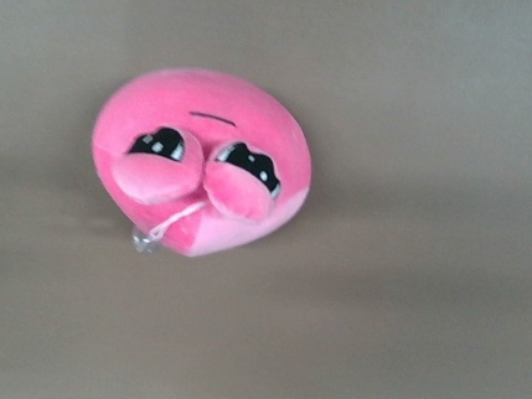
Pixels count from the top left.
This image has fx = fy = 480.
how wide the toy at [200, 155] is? 16.8 cm
